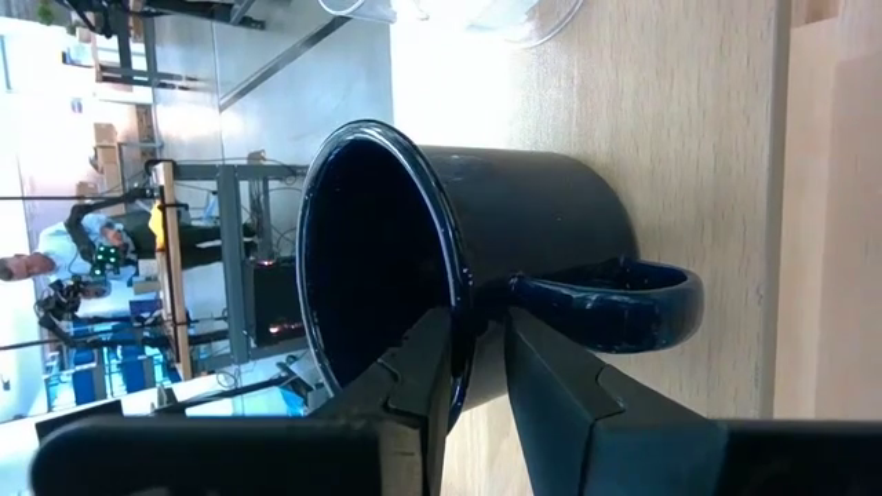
- For alignment with the black mug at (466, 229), how should the TCP move across and up or down in its own frame?
- Left by 0.4 centimeters, then up by 2.2 centimeters
- Work out how far left or right the handle at (623, 303) is from the claw.
- Right by 3.0 centimeters
- Given the gripper's current pointing direction, how far ahead of the fingertips is the black mug?
- About 1.2 centimeters
- What up/down adjustment of the end effector, in its own frame, centers it on the handle at (623, 303)?
- Up by 1.0 centimeters
